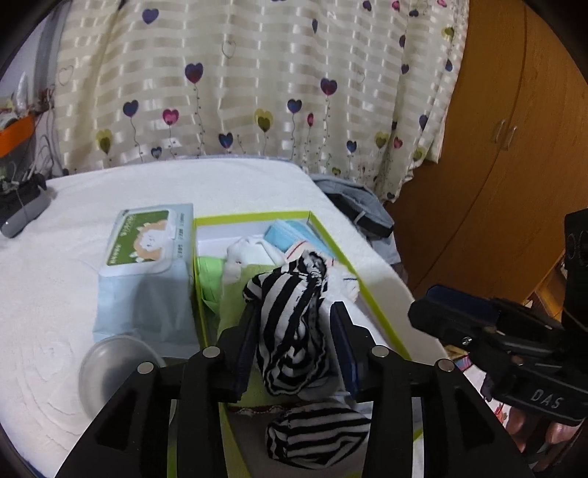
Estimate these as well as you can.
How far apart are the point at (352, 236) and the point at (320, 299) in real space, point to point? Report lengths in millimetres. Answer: Straight line: 224mm.
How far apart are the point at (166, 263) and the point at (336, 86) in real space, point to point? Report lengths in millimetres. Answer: Straight line: 758mm.
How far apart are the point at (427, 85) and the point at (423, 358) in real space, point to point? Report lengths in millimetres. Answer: Straight line: 884mm.
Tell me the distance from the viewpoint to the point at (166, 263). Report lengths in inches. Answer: The point at (166, 263) sits about 5.7in away.
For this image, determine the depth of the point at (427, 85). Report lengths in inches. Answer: It's about 22.0in away.
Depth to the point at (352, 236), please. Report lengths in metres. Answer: The camera is 0.336m from the point at (352, 236).
